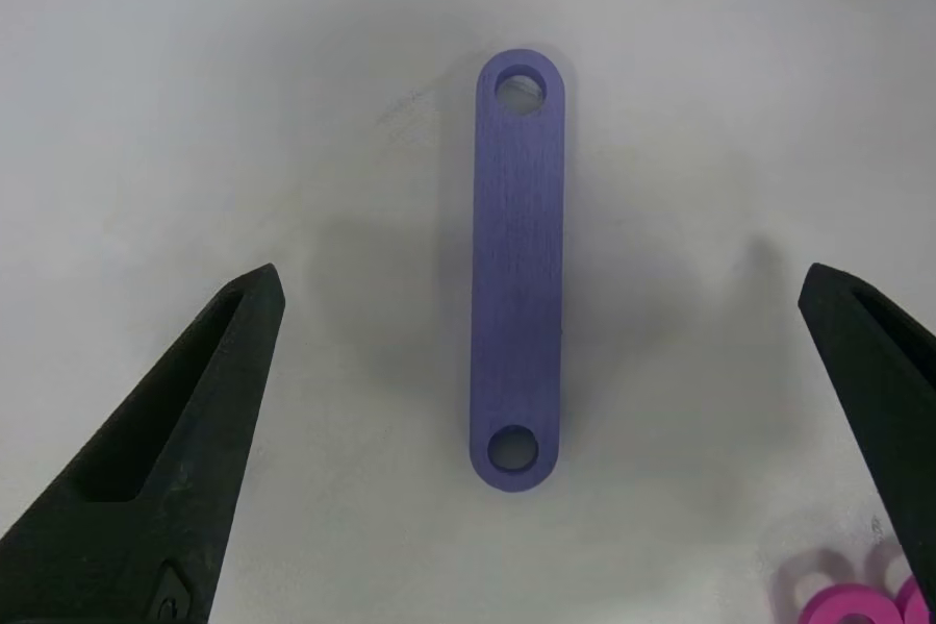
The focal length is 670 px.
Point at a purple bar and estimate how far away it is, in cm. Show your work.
Location: (517, 268)
Endpoints: (512, 492), (522, 49)
Span in the image = sqrt((522 - 512)^2 + (492 - 49)^2) = 443 px
True span: about 8.8 cm
Depth = focal length * true span / span in the image = 670 * 8.8 / 443 = 13.3 cm
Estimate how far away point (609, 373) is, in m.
0.140
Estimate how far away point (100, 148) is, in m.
0.138
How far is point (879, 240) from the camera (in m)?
0.142
